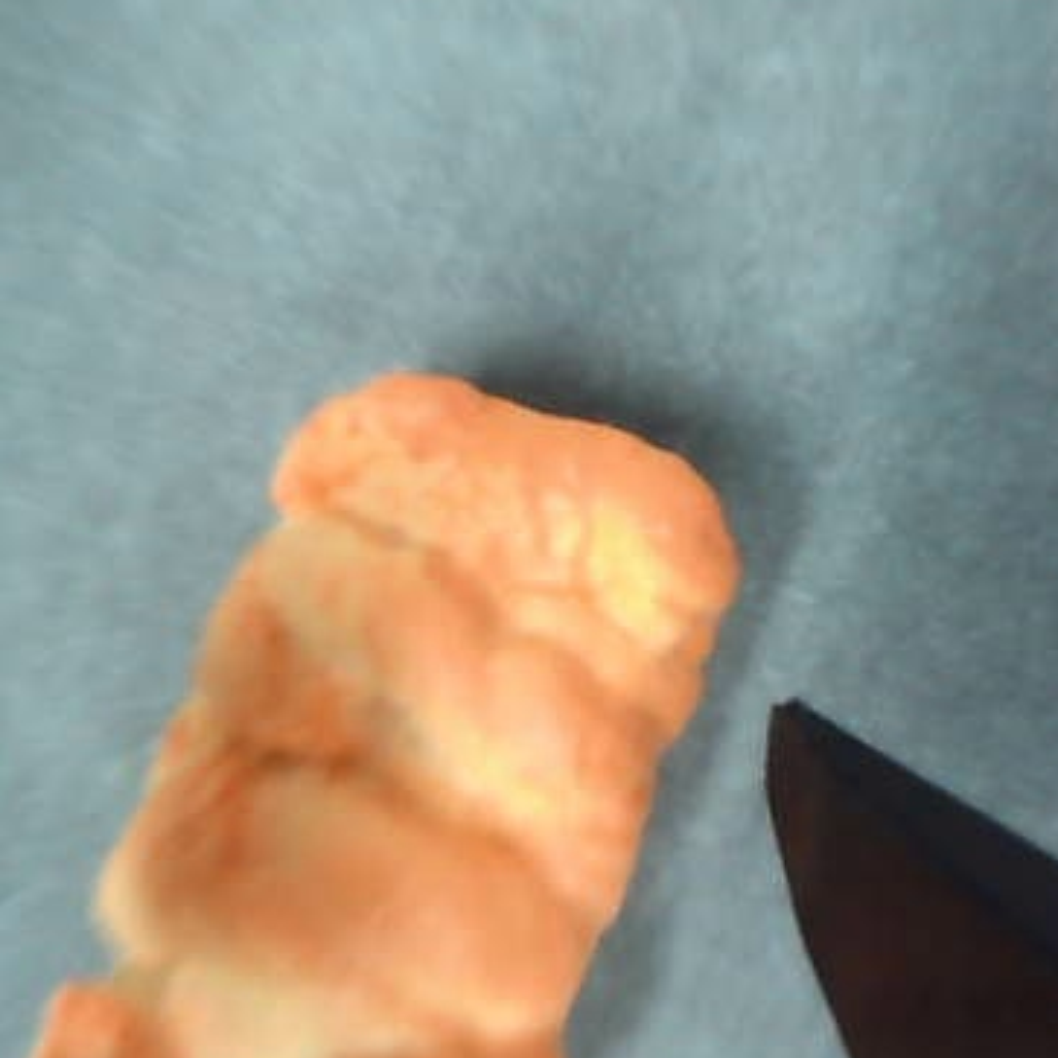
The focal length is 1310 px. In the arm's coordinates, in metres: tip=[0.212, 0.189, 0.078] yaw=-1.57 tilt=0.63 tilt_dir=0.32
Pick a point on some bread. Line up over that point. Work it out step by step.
Bread: pixel (368, 870)
Going straight down, the gripper lands at: (416, 750)
Error right in the image ≈ -0.005 m
Error up in the image ≈ -0.012 m
Image right, in the arm's axes = (cos(yaw), sin(yaw)) = (cos(-1.57), sin(-1.57)) = (0.001, -1.000)
Image up, in the arm's axes = (-sin(yaw), cos(yaw)) = (1.000, 0.001)
Move = error right * image right + error up * image up = -0.005 * (0.001, -1.000) + (-0.012) * (1.000, 0.001) = (-0.012, 0.005) m
New position = tip + move = (0.212, 0.189) + (-0.012, 0.005) = (0.200, 0.194) m
Distance to move = sqrt((-0.012)^2 + 0.005^2) = 0.013 m
Already lined up (within 0.02 m)? 0.013 < 0.02, so yes
